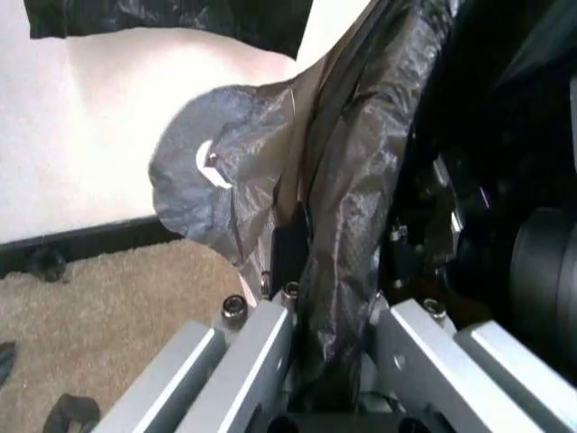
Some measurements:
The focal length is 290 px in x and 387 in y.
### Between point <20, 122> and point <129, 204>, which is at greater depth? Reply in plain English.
point <129, 204>

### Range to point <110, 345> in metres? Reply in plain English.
0.442 m, roughly.

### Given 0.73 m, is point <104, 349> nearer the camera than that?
yep

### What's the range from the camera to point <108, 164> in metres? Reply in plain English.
That's 0.433 m.

